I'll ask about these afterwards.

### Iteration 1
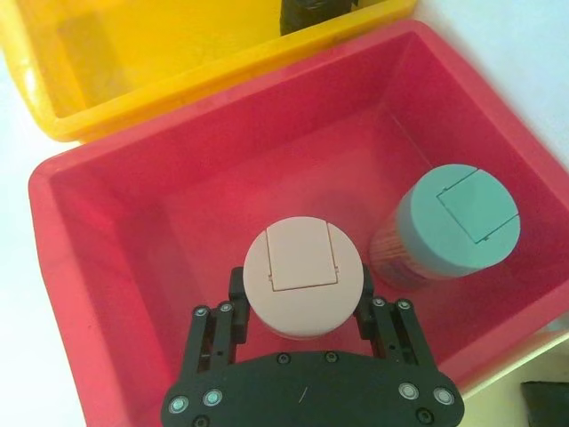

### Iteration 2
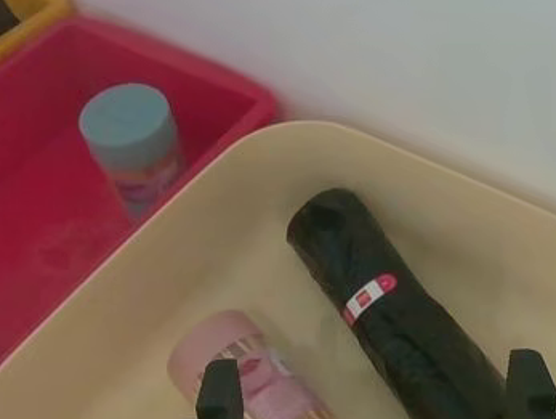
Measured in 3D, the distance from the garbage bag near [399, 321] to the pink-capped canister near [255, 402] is 80 millimeters.
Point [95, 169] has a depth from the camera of 450 millimeters.
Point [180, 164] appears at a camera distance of 381 millimeters.
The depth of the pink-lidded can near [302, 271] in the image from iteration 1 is 149 millimeters.
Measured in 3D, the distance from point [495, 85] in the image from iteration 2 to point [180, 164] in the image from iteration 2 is 186 millimeters.
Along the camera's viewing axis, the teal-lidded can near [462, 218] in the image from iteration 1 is 151 millimeters out.
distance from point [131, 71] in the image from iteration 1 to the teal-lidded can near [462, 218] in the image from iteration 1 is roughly 257 millimeters
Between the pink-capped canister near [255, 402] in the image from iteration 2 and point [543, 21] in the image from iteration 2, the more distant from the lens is the pink-capped canister near [255, 402] in the image from iteration 2.
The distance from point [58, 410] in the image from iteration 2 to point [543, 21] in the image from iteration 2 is 278 millimeters.
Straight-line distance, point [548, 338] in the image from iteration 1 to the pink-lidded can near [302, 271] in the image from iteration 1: 106 millimeters.
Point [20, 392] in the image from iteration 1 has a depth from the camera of 197 millimeters.
